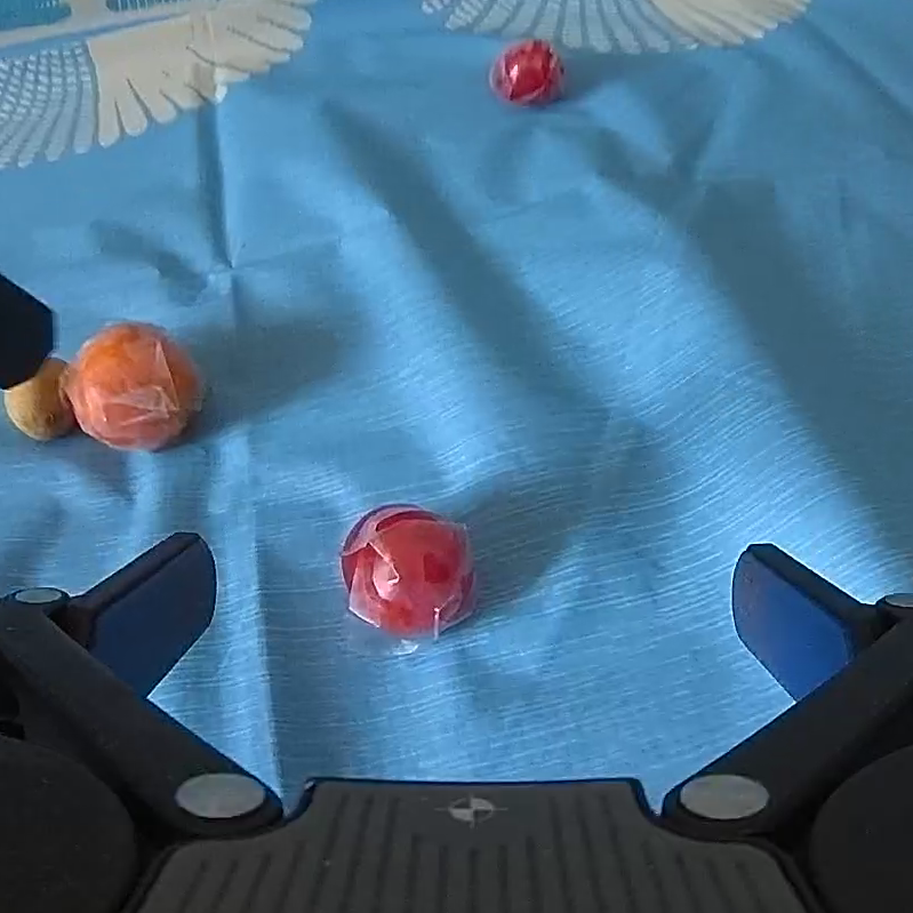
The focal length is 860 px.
Query: If the image were mistakenly rotated a full 360 degrees, which side of centre would the tan fruit at 37,413 land on, left or right?
Result: left
Query: From the camera's view, the space between the tan fruit at 37,413 and the red fruit at 408,570 lies on which side of the tan fruit at 37,413, right or left?
Result: right
